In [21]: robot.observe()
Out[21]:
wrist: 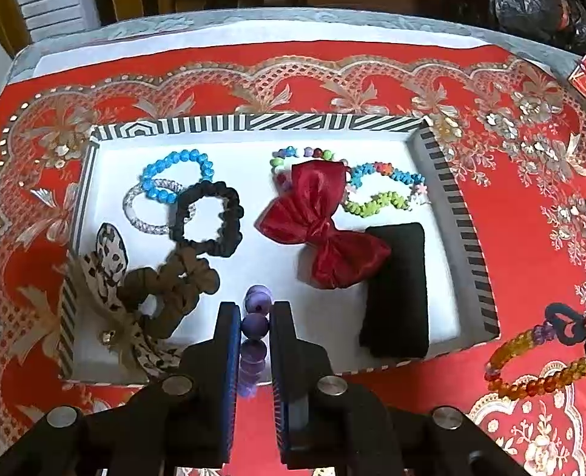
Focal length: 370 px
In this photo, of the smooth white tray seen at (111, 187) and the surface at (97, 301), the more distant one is the smooth white tray seen at (111, 187).
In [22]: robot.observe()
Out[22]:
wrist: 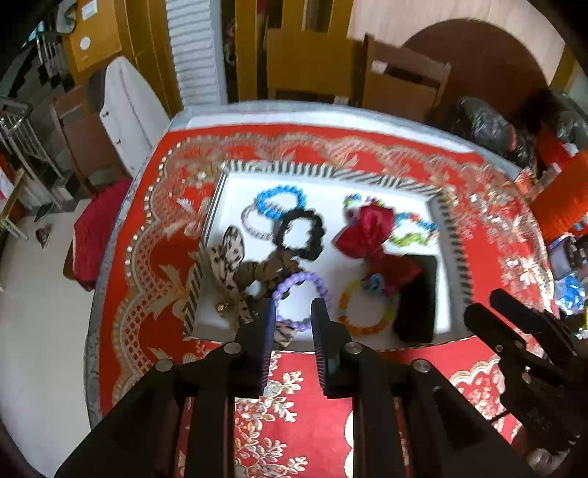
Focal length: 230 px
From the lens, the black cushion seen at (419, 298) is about 223 millimetres away.
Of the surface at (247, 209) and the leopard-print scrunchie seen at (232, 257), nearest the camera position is the leopard-print scrunchie seen at (232, 257).
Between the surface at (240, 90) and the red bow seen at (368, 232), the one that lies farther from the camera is the surface at (240, 90).
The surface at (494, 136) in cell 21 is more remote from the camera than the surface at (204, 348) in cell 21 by 322 millimetres.
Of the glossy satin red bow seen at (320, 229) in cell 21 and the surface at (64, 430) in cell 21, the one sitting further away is the glossy satin red bow seen at (320, 229) in cell 21.
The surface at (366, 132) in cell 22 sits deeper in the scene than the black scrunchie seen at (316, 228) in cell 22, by 132 millimetres.
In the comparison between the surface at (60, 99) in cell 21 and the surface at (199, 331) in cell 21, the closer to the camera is the surface at (199, 331) in cell 21.
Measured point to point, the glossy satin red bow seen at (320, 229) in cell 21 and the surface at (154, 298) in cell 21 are 141 millimetres apart.
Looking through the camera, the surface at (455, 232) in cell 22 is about 265 millimetres away.
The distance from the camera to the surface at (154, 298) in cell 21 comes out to 268 millimetres.
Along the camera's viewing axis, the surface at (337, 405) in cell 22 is 191 millimetres out.
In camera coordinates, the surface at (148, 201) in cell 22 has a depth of 288 millimetres.
